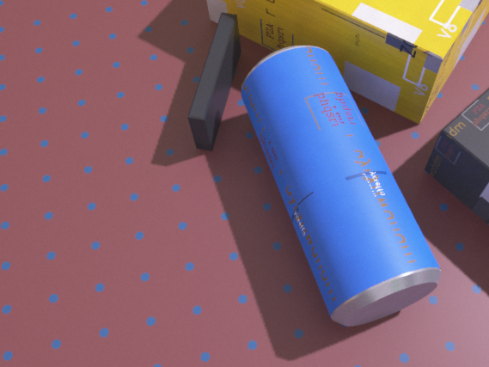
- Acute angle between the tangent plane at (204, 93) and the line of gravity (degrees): 90°
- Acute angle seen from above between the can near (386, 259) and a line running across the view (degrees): 71°
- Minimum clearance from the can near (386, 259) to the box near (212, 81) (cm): 1.3 centimeters
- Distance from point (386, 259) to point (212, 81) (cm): 13.3 centimeters
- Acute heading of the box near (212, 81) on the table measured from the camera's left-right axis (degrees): 77°
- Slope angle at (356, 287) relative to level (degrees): 36°
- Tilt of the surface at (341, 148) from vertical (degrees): 83°
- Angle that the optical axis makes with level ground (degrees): 64°
